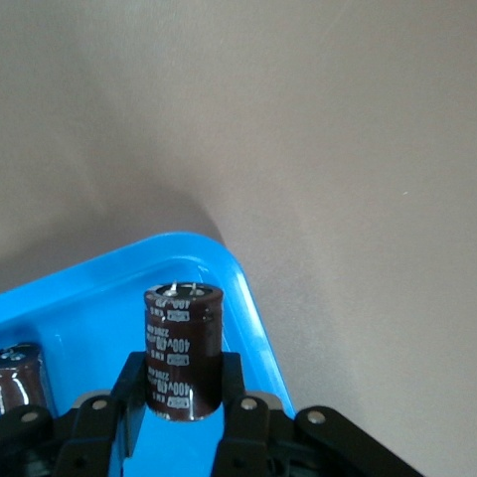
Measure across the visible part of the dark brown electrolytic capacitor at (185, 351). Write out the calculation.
Actual size: about 2.7 cm
Endpoints: (146, 351), (221, 351)
Apparent size = 221 - 146 = 75 px
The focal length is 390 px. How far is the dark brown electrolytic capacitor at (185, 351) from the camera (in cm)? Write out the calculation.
Depth = focal length * actual size / apparent size = 390 * 2.7 / 75 = 14.0 cm
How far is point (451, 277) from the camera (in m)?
0.236
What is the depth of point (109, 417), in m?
0.111
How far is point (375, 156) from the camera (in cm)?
21.6
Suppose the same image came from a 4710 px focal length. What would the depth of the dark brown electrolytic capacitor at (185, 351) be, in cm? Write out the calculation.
Depth = focal length * actual size / apparent size = 4710 * 2.7 / 75 = 169.6 cm
